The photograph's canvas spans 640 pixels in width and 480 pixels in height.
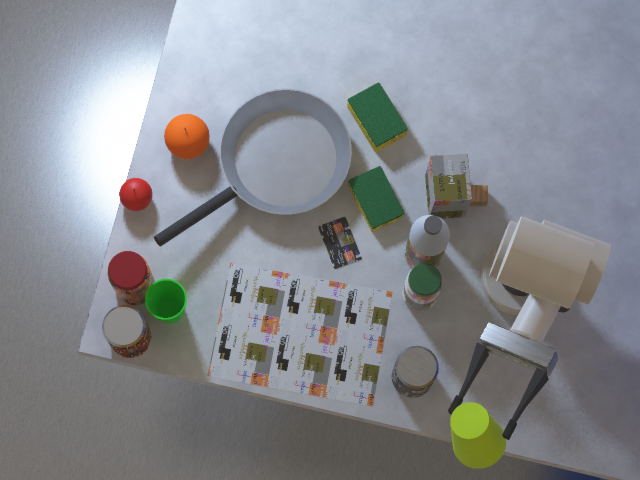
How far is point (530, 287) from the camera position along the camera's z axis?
211.0 centimetres

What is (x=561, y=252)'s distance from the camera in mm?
2089

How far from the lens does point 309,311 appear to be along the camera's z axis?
8.531 ft

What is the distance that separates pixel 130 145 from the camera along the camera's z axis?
3490 mm

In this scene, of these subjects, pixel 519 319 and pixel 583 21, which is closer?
pixel 519 319

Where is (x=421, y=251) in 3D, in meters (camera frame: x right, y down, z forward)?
(0.173, 0.020, 2.481)

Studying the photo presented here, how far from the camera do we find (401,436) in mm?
3323

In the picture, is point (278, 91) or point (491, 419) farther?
point (278, 91)

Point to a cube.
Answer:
(479, 195)

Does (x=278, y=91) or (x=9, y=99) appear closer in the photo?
(x=278, y=91)

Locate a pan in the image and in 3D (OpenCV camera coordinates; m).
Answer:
(278, 156), at (-0.076, -0.153, 2.669)

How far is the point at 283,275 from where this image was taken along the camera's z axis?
261.6cm

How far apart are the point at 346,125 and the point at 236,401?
90.4cm

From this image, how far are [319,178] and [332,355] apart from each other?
1.076ft

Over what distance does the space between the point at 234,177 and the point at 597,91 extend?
697 mm

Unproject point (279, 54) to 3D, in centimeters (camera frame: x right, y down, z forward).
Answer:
(-7.6, -34.8, 272.4)

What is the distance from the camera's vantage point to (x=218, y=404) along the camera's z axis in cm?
333.6

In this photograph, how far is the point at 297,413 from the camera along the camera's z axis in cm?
333.3

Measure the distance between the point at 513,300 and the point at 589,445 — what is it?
0.285 m
